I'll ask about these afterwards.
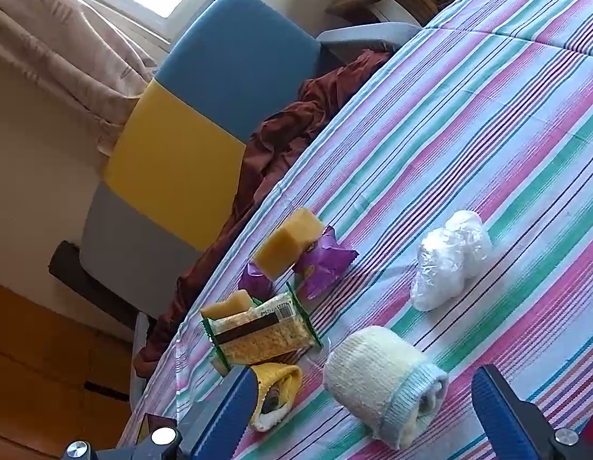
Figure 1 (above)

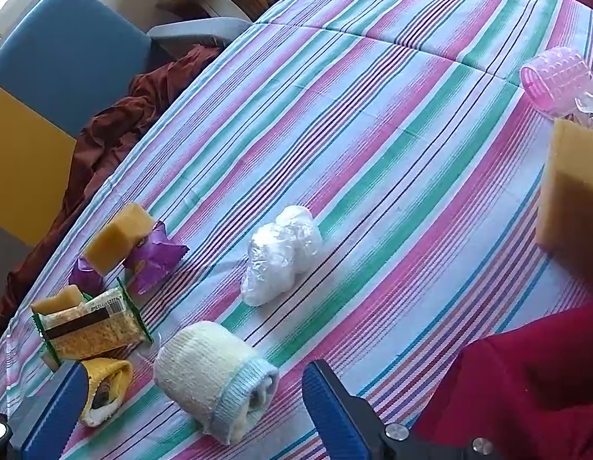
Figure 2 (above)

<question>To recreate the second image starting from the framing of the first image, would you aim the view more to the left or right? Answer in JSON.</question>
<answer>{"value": "right"}</answer>
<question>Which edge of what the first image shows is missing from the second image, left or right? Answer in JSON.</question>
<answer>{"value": "left"}</answer>
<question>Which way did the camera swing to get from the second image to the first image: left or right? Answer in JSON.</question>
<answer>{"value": "left"}</answer>
